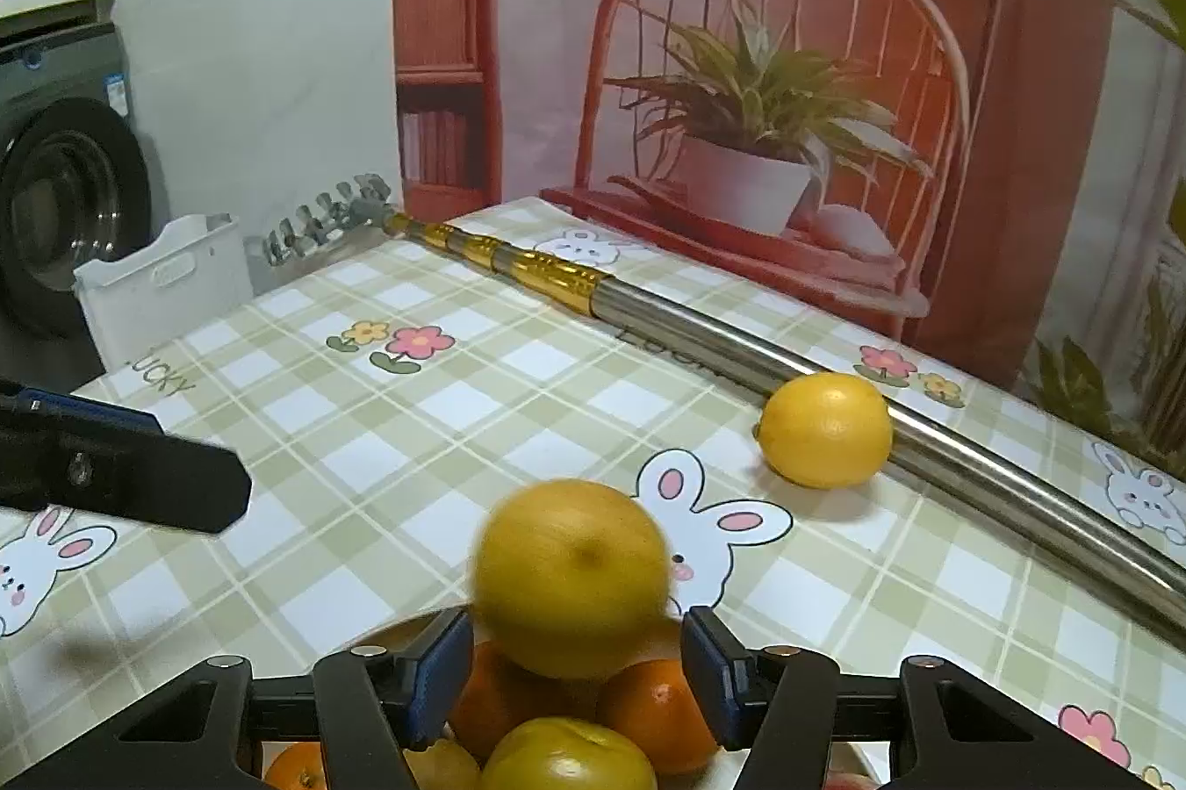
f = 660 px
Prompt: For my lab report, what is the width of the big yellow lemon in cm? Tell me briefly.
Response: Somewhere near 4.6 cm.

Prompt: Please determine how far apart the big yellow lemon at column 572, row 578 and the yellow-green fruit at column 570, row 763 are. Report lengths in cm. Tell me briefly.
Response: approx 4.8 cm

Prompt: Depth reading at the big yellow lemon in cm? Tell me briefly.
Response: 13.6 cm.

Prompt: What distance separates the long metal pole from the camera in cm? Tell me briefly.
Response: The depth is 27.0 cm.

